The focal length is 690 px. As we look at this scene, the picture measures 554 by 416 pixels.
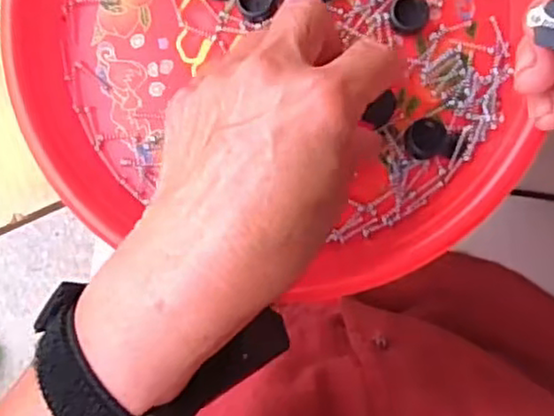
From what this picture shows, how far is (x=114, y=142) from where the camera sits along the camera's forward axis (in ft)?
1.060

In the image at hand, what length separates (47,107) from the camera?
12.14 inches

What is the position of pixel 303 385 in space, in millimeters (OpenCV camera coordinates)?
(13, 91, 360)

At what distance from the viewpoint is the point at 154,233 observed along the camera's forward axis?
233 mm

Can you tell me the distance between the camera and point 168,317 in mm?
220

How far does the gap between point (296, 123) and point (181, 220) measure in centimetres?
5.0

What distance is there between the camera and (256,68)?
23.4 cm

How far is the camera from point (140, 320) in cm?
22.1

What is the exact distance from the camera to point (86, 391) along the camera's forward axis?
0.222 meters

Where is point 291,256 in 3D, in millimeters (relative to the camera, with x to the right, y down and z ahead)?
(4, 16, 230)

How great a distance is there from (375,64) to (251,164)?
60 mm

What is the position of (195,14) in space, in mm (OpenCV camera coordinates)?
(-39, -90, 318)

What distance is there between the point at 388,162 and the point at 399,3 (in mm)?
71

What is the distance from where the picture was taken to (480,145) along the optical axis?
0.304 meters

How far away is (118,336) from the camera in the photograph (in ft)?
0.732
